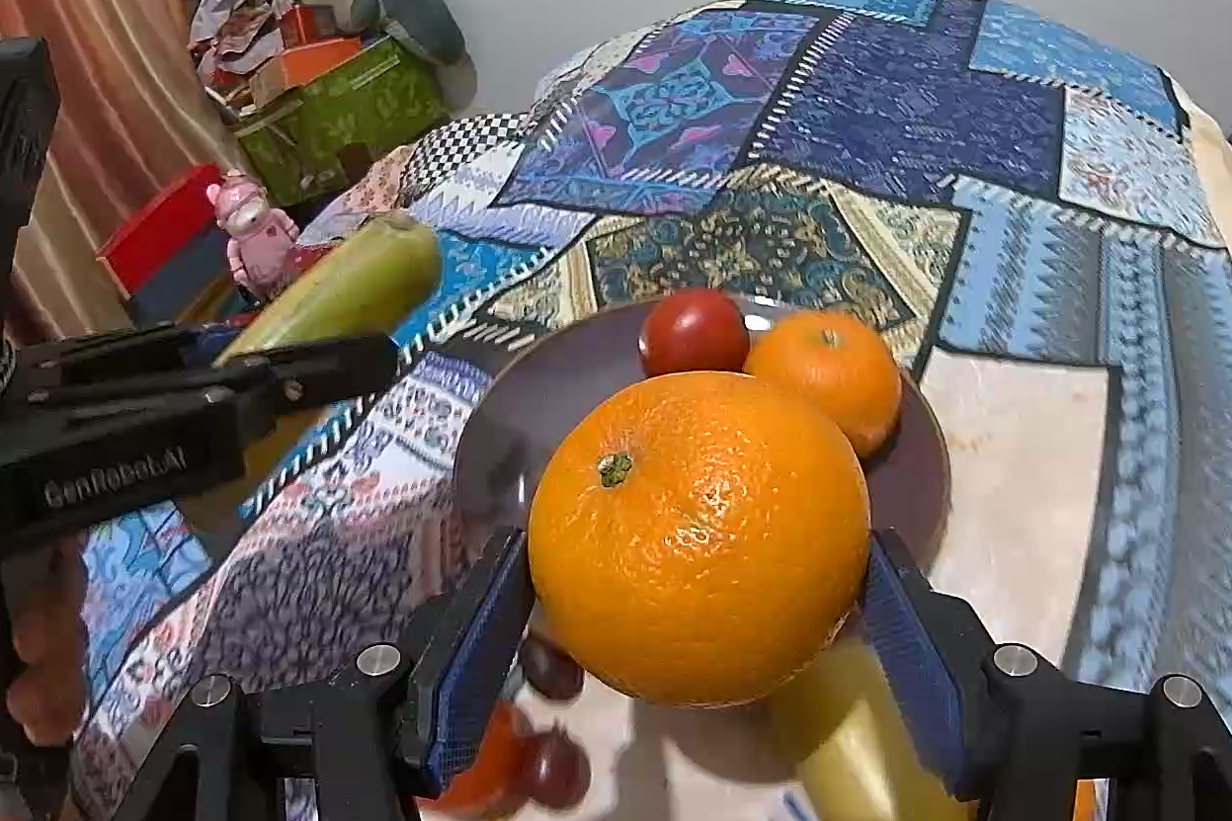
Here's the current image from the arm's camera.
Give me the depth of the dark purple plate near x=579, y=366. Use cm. About 28.0 cm.
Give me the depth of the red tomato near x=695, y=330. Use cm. About 25.2 cm.
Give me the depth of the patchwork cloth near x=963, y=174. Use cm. About 34.2 cm.
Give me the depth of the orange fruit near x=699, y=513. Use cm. About 9.4 cm.
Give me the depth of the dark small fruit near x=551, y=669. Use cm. About 17.9 cm.
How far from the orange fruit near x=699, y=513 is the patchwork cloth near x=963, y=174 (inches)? About 13.4 in.
